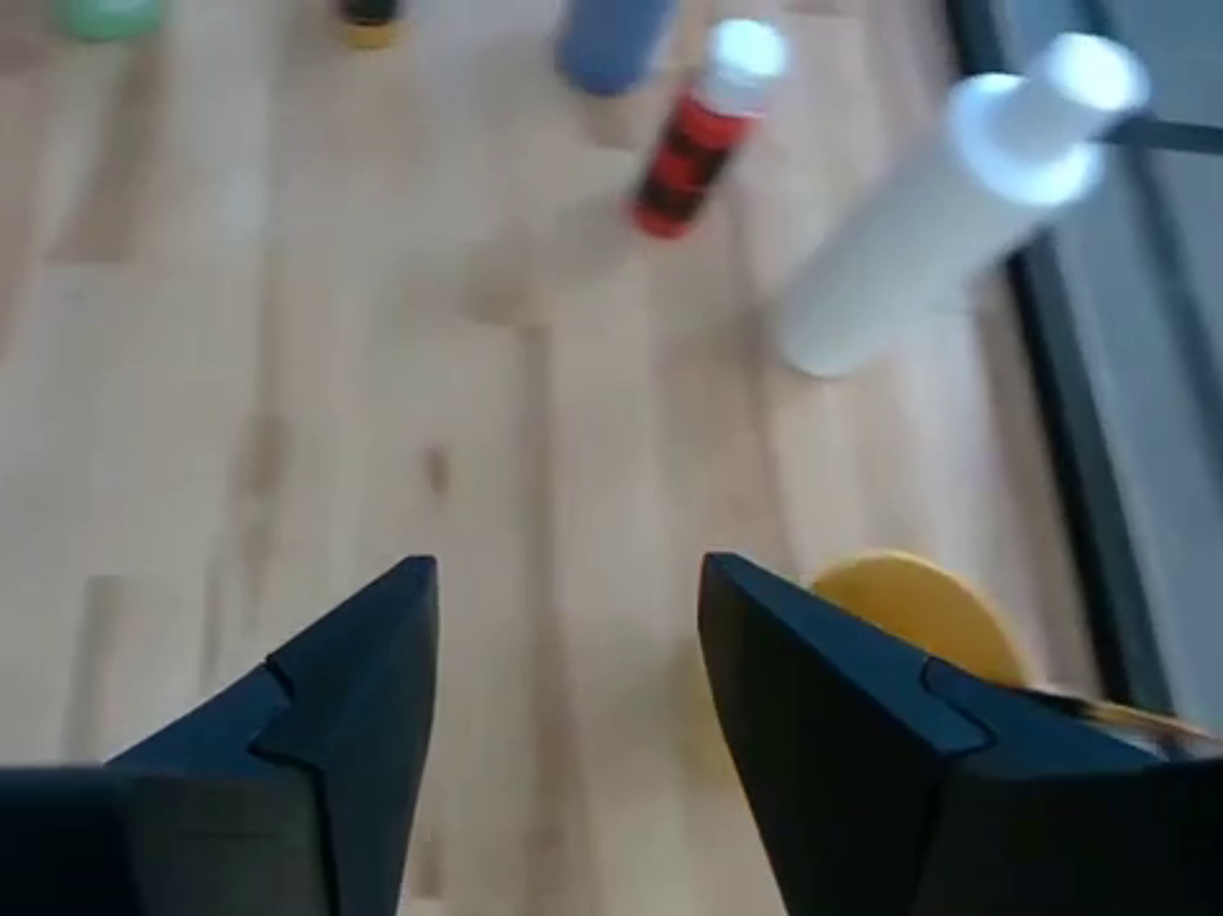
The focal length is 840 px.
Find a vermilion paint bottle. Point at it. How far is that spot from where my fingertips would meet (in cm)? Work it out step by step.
Where the fingertips would meet: pixel (589, 596), depth: about 10.9 cm
Vermilion paint bottle: pixel (721, 103), depth: about 31.0 cm
Ahead = object depth - fingertip depth = 31.0 - 10.9 = 20.1 cm
Right of the fingertips: about 6.9 cm
Down from the fingertips: about -14.9 cm
Straight-line distance = sqrt(ahead^2 + right^2 + down^2) = sqrt(20.1^2 + 6.9^2 + (-14.9)^2) = 26.0 cm
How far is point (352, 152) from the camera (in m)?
0.379
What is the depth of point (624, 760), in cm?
31.0
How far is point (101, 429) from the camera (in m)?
0.322
